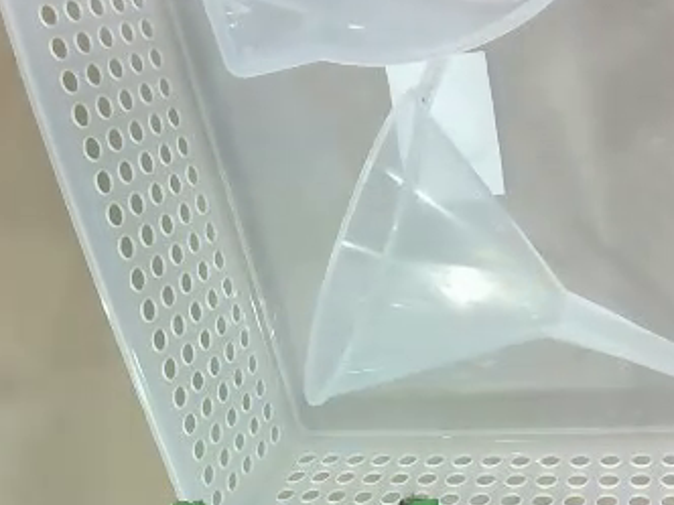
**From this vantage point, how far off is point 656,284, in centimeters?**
25.0

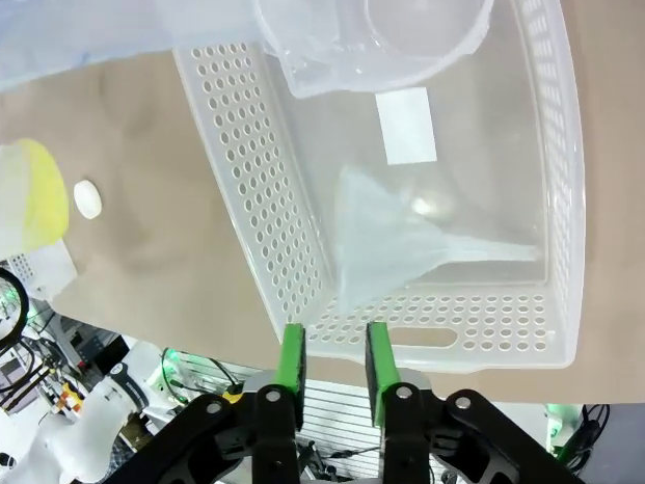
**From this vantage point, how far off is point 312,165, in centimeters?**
29.2

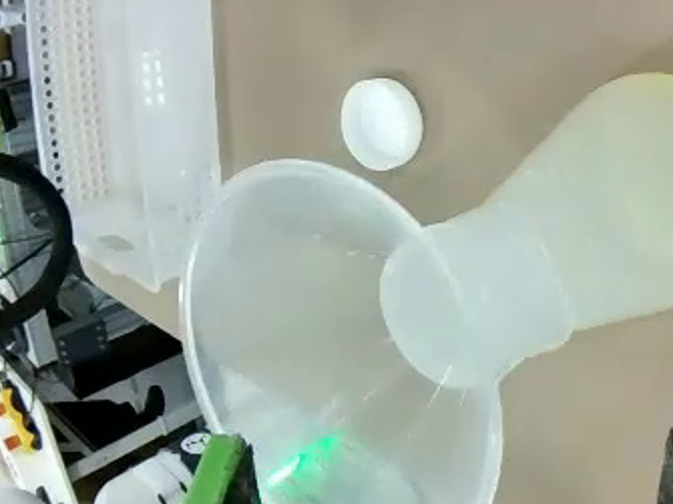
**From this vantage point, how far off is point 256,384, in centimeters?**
19.9

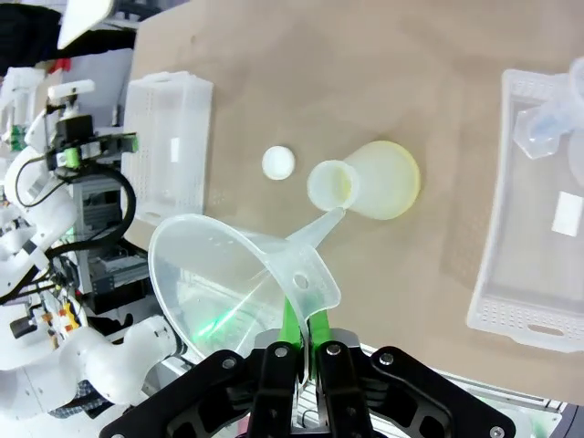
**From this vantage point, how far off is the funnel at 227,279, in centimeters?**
17.6

